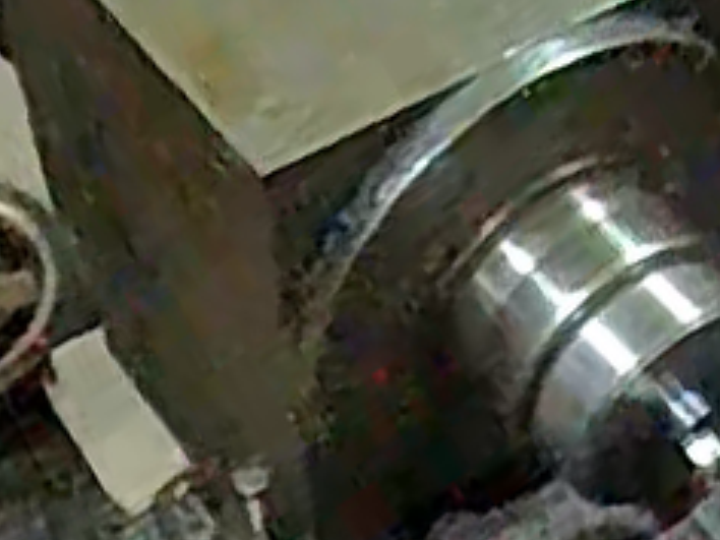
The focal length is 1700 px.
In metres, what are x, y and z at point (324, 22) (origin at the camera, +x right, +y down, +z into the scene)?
(-0.015, -0.106, 0.726)

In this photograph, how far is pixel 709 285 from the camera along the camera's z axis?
0.422 metres

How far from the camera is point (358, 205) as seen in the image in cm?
41.1

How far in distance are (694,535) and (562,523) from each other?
0.126m

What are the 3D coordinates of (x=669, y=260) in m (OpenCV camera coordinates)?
(0.077, -0.002, 0.423)

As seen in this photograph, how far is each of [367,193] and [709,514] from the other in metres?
0.116

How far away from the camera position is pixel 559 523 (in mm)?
546

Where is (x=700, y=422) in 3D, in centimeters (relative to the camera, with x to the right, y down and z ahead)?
(8.6, 3.8, 43.0)

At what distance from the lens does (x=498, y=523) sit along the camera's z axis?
544mm

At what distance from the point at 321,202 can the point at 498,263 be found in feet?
0.168

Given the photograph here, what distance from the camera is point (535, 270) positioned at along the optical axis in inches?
16.86

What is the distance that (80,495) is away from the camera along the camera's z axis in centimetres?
70.5

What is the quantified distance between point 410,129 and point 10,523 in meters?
0.363

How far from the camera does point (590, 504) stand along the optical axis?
54.6 centimetres

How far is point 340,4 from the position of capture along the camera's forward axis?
723 millimetres

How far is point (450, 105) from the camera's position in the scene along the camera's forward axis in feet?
1.345
